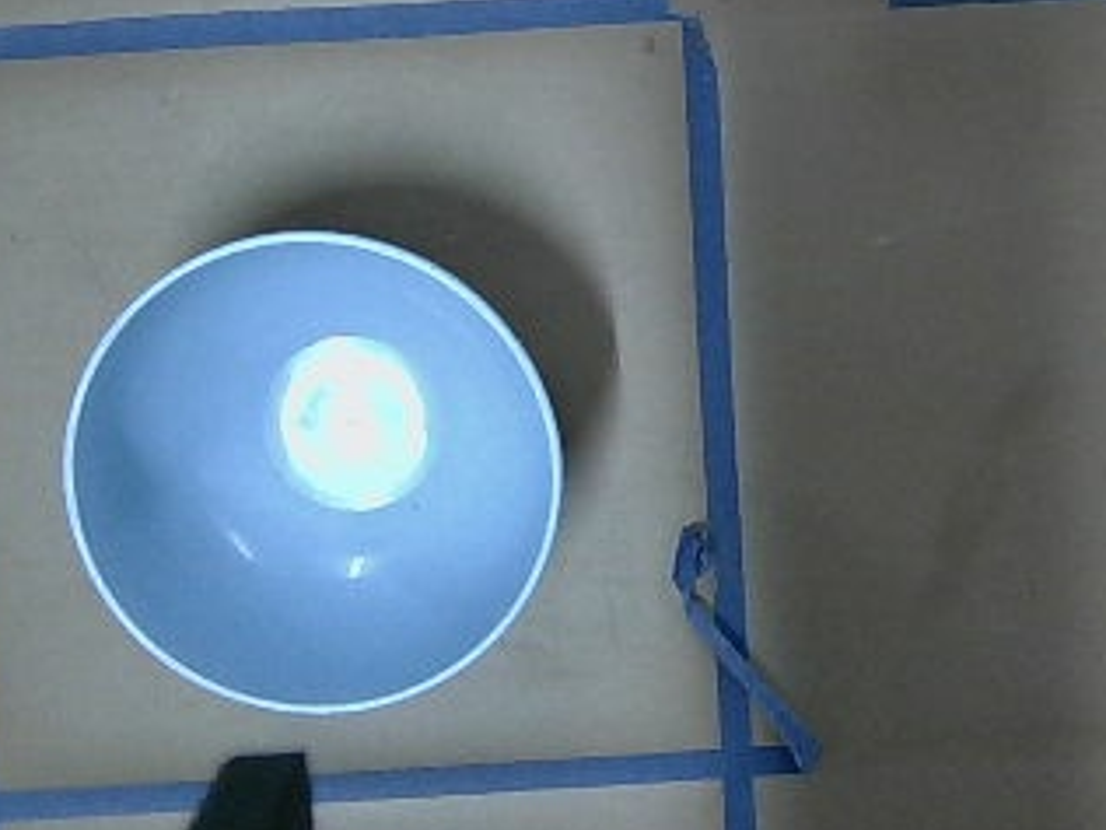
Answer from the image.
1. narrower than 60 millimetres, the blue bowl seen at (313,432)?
No.
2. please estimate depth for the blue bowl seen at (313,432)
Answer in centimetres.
48.7 centimetres.
